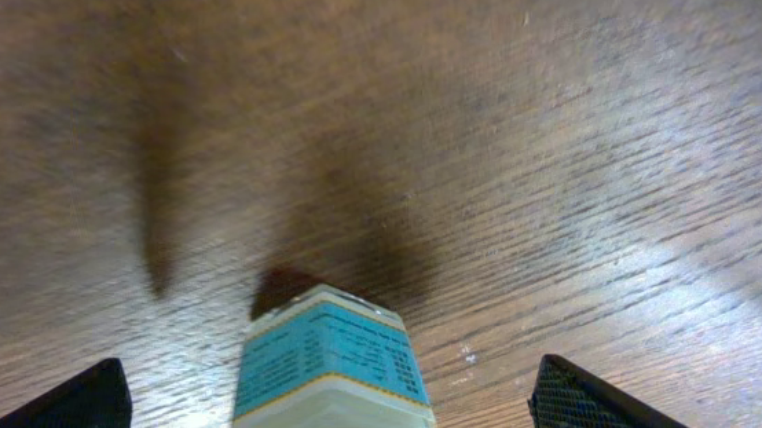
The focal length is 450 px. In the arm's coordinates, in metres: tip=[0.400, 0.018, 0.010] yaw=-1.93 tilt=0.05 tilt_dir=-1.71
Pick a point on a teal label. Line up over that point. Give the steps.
Teal label: pixel (329, 343)
Going straight down, the gripper lands at: (329, 325)
Offset right in the picture ≈ -0.001 m
Offset up in the picture ≈ 0.014 m (measured in the arm's xy plane; from this camera angle, the point appears below the landing spot)
Picture right, in the arm's axes = (cos(yaw), sin(yaw)) = (cos(-1.93), sin(-1.93)) = (-0.352, -0.936)
Picture up, in the arm's axes = (-sin(yaw), cos(yaw)) = (0.936, -0.352)
Move = offset right × picture right + offset up × picture up = -0.001 × (-0.352, -0.936) + 0.014 × (0.936, -0.352) = (0.013, -0.004) m
Target = tip + move = (0.400, 0.018) + (0.013, -0.004) = (0.413, 0.014) m
Length of the move = √(0.013² + (-0.004)²) = 0.014 m
Lined up before moving (within 0.02 m)? 0.014 < 0.02, so yes
